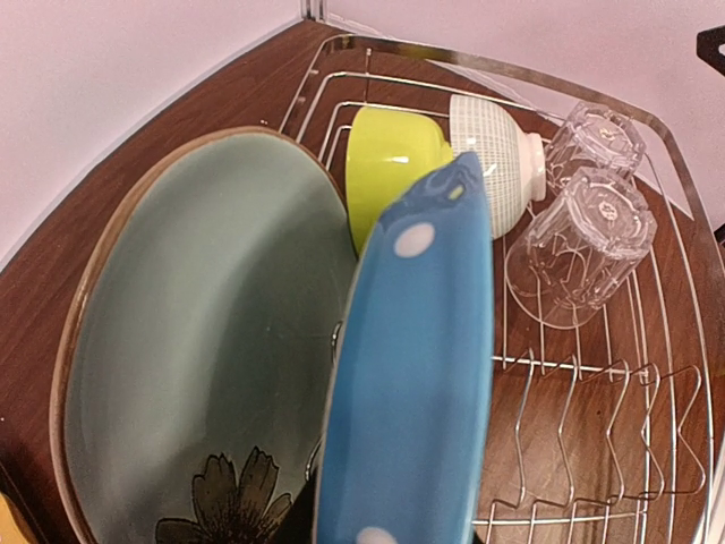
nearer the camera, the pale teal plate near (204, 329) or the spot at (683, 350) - The pale teal plate near (204, 329).
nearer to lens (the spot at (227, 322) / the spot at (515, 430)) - The spot at (227, 322).
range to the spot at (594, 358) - 11 inches.
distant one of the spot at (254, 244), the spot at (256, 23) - The spot at (256, 23).
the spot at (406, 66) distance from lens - 17 inches.
